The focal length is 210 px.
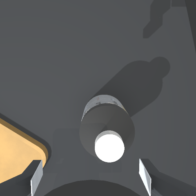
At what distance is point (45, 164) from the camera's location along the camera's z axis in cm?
39.1

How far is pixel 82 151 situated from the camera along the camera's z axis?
0.388m

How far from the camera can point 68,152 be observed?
388mm

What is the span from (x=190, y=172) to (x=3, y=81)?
377 mm

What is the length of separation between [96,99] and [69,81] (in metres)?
0.072

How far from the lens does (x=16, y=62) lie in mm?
363

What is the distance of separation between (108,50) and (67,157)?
8.11 inches

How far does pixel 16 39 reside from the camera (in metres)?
0.357

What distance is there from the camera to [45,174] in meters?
0.394

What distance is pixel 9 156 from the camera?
0.385 metres

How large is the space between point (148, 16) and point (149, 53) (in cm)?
6.2

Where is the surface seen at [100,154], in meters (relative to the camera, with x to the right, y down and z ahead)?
(0.003, 0.058, 0.216)

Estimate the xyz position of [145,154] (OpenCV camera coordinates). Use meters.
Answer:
(0.087, 0.105, 0.390)

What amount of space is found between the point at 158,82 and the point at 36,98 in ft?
0.712

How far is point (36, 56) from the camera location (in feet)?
1.185

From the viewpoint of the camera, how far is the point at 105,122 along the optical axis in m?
0.239

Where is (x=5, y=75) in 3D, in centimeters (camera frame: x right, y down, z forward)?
(-16.2, -4.0, 36.6)
